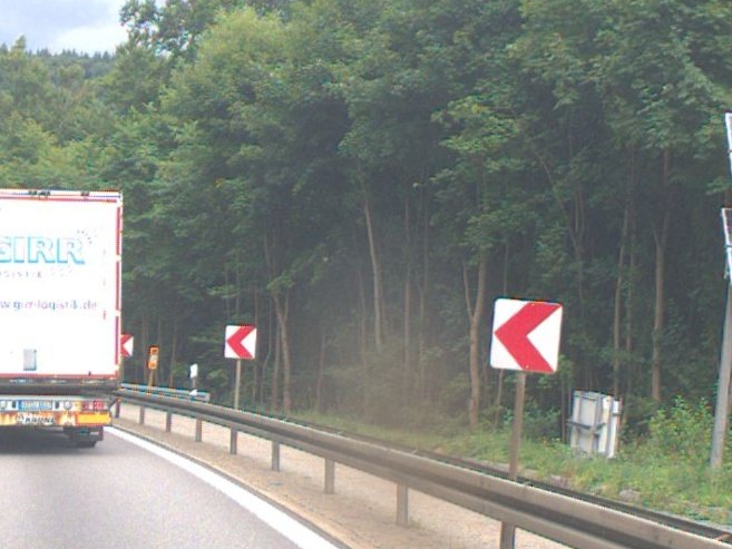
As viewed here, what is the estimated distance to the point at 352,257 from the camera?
59.8 meters

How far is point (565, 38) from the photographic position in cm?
3995

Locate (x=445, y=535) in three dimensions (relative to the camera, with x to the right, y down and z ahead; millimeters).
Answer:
(778, 2438, 17728)

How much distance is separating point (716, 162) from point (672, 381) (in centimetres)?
595

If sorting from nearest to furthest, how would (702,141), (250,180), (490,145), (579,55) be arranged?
(702,141) < (579,55) < (490,145) < (250,180)

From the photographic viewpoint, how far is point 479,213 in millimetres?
51446

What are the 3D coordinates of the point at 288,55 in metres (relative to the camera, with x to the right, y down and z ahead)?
(-2.39, -6.32, 54.88)

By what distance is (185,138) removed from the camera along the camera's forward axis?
67241mm

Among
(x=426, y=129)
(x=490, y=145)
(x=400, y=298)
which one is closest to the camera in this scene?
(x=490, y=145)

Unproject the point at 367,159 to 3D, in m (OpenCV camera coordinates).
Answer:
(0.00, -2.99, 49.56)

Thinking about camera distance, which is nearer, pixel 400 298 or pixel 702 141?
pixel 702 141

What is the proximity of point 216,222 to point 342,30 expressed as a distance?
1787cm

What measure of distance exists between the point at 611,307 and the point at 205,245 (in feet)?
91.9

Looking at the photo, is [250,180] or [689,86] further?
[250,180]

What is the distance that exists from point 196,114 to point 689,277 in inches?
870

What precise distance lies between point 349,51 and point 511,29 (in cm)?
445

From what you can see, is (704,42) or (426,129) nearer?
(704,42)

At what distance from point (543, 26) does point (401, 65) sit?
38.2 feet

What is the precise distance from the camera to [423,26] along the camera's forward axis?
1824 inches

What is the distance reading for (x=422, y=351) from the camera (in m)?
54.3

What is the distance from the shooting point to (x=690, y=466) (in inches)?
1170

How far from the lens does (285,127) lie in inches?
2328

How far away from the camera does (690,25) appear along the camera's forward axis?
35730mm
